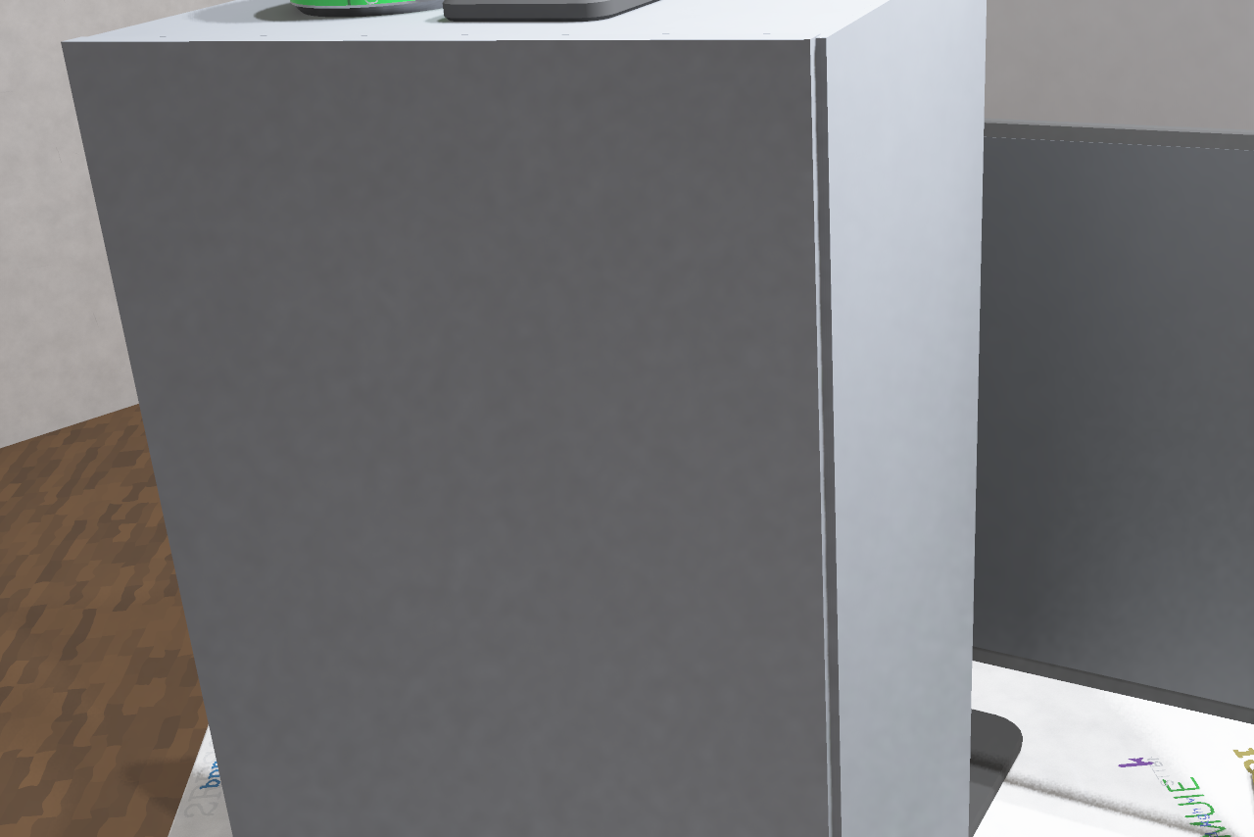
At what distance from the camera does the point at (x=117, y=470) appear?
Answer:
~3.26 meters
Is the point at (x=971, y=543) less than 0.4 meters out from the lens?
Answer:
no
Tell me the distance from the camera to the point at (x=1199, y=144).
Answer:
~0.78 meters
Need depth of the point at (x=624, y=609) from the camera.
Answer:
~0.58 meters
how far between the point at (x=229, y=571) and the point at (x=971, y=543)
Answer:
~0.38 meters
